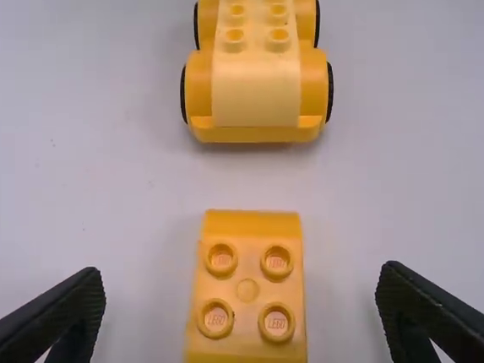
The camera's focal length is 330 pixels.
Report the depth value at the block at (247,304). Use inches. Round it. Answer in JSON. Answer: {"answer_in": 4}
